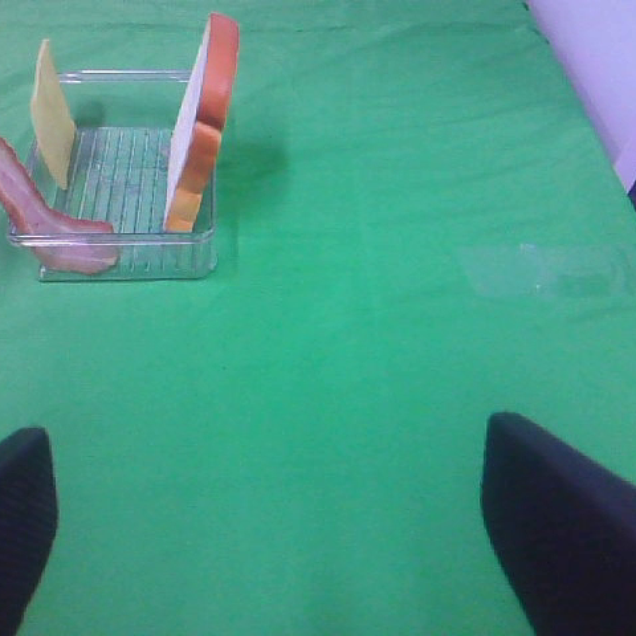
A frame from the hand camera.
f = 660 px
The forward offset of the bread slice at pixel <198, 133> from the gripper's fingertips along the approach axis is 0.33 meters.
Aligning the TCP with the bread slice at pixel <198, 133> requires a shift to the left.
